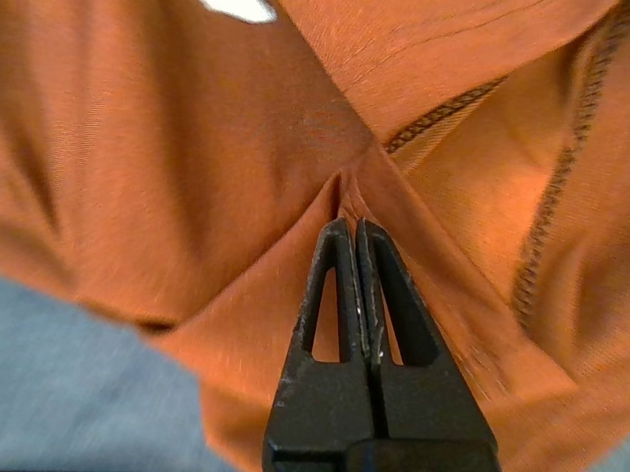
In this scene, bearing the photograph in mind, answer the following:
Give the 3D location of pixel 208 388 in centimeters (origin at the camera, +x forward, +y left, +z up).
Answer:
(15.2, 3.9, -5.5)

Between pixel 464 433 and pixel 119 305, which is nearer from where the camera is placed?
pixel 464 433

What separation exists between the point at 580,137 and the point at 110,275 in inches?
6.81

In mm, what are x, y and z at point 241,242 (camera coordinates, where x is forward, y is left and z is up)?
(157, 27, -2)

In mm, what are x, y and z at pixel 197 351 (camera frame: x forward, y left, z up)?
(144, 40, -40)

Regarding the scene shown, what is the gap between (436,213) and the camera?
14.9 centimetres

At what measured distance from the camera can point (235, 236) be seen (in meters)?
0.157

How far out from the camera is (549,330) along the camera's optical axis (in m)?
0.146

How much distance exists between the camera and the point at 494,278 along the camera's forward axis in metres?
0.151

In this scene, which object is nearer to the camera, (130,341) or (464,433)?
(464,433)

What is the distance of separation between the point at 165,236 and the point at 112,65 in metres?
0.059

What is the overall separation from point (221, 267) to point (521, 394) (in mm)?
114

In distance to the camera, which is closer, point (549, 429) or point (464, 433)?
point (464, 433)

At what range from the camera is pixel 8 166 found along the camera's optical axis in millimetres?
158

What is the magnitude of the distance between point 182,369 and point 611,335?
0.163m

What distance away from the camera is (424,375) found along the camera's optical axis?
0.079m

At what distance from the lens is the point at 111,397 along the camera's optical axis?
7.07 inches

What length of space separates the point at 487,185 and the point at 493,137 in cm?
1.7

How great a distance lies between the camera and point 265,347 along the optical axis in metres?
0.142

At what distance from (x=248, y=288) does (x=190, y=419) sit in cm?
7.6

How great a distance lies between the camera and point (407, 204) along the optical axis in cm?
14.2
